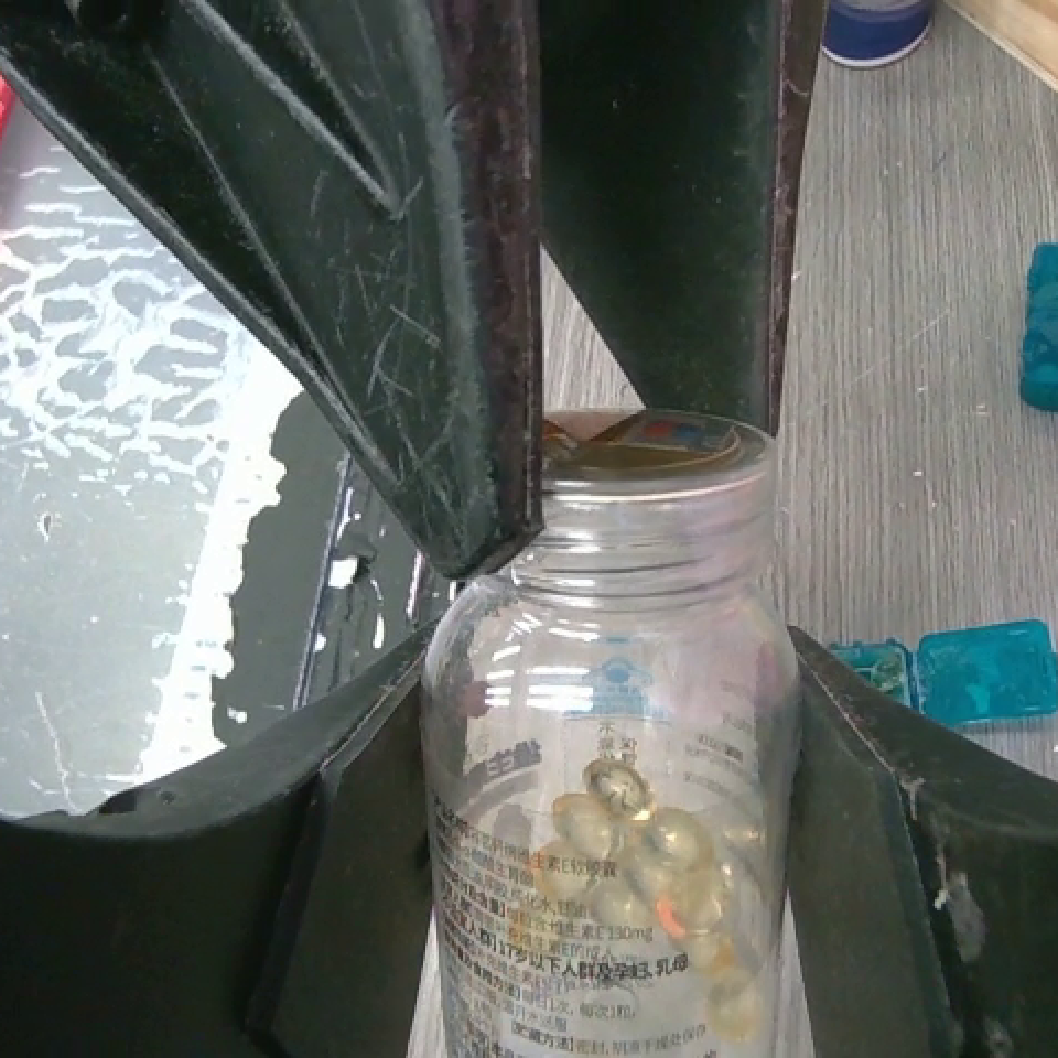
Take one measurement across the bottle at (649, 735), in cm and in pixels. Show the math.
Actual size ≈ 4.7 cm
Edges: (424, 735), (796, 735)
Size in the image = 796 − 424 = 372 px
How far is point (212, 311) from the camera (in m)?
0.435
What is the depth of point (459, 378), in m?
0.078
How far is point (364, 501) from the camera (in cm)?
37.2
